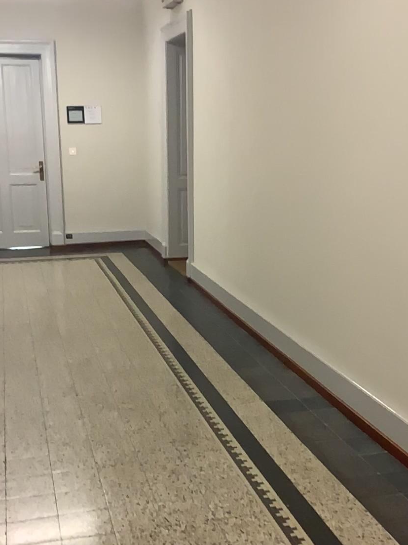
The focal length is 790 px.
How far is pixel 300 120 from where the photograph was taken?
469cm

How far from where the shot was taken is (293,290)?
496 cm

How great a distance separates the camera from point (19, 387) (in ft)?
15.0

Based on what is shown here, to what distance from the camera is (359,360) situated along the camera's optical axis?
4079 millimetres

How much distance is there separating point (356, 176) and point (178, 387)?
1567mm

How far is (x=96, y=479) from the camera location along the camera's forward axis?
11.1ft

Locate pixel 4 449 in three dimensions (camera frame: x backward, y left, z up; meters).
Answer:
(-3.70, 0.94, -0.84)

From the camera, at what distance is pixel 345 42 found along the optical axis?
4056mm

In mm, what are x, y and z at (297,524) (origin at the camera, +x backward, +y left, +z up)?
(-3005, -359, -968)

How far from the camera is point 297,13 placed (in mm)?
4688

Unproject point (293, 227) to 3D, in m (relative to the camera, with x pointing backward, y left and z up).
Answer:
(-4.89, -0.55, 0.28)

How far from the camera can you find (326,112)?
170 inches

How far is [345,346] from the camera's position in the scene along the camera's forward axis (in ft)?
13.9
